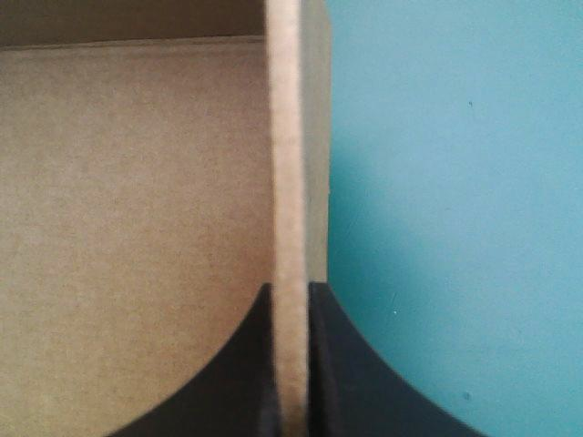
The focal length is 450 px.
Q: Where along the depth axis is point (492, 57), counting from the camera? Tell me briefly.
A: 28.0 centimetres from the camera.
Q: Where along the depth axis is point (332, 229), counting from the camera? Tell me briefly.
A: 28.6 centimetres from the camera.
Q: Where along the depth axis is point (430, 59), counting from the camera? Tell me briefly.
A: 28.6 centimetres from the camera.
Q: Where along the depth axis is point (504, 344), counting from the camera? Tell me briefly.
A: 26.2 centimetres from the camera.
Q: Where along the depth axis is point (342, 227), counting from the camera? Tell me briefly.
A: 28.5 centimetres from the camera.
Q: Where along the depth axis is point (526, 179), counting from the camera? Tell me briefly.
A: 26.9 centimetres from the camera.
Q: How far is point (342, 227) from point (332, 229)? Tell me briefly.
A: About 0.7 centimetres.
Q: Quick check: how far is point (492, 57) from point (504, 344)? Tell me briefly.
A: Somewhere around 17.2 centimetres.
